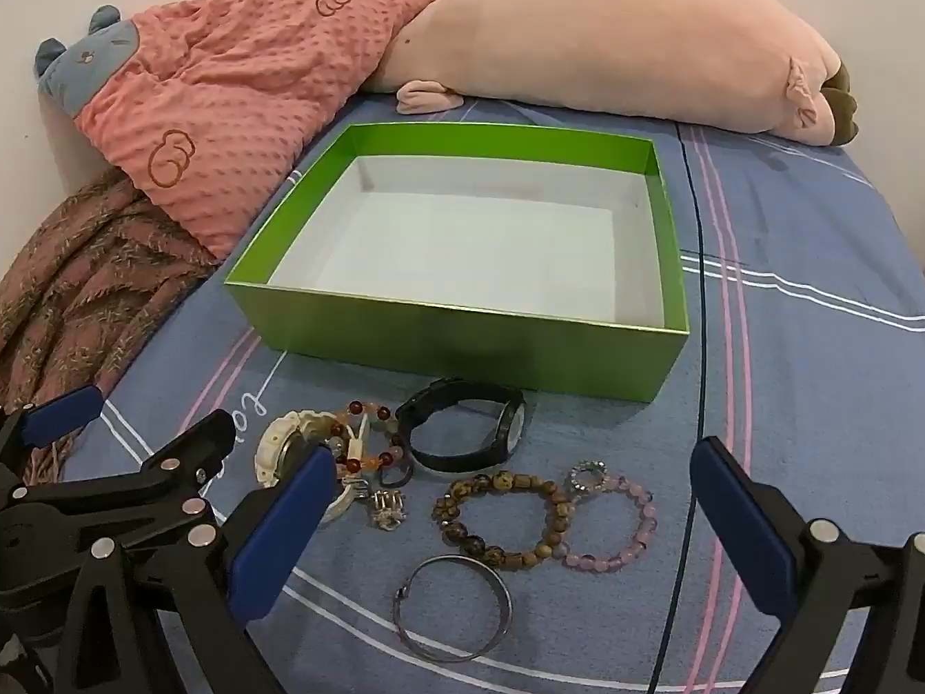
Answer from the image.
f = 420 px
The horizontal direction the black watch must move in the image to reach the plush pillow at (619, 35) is right.
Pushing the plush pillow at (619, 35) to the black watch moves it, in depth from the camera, closer
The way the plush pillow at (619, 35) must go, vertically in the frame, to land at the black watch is down.
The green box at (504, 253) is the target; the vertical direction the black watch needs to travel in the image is up.
